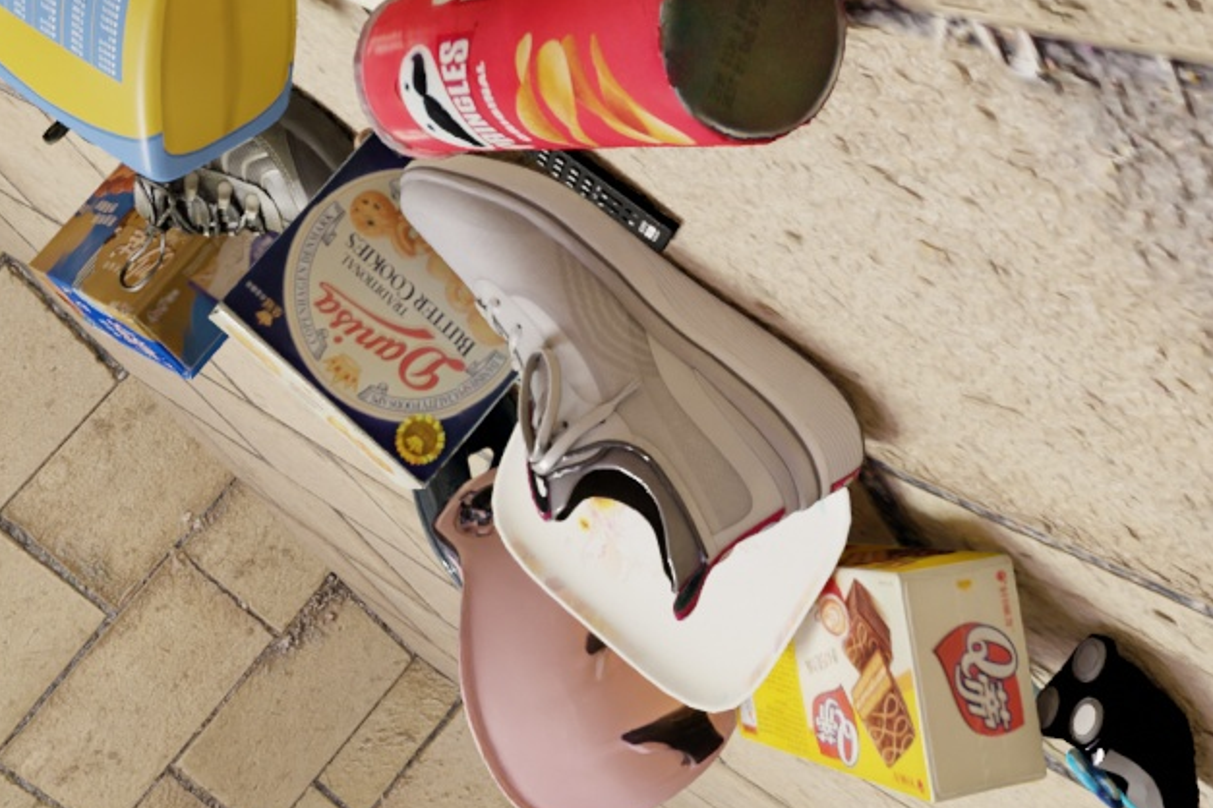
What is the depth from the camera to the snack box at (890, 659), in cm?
92.9
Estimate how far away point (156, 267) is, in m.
1.185
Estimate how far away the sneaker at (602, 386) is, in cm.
84.6
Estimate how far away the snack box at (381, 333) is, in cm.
92.9
